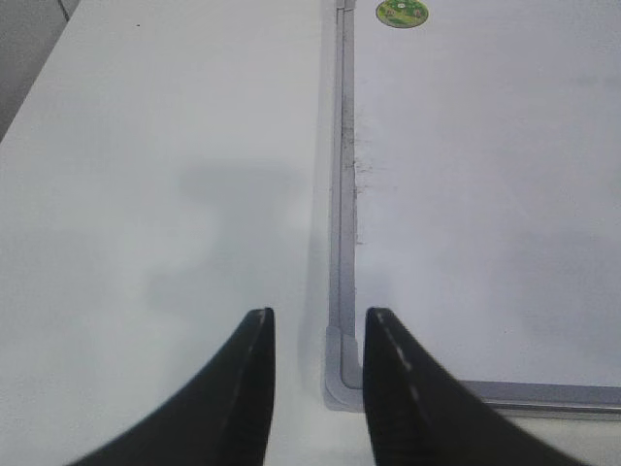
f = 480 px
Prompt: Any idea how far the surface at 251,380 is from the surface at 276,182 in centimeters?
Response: ~31.9 cm.

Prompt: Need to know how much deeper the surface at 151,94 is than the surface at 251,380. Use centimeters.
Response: ~37.9 cm.

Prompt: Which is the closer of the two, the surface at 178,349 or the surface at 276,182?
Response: The surface at 178,349.

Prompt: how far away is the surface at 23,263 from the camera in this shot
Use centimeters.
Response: ~35.8 cm.

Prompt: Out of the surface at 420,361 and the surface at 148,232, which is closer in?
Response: The surface at 420,361.

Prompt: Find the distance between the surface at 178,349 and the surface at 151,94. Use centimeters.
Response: ~26.1 cm.

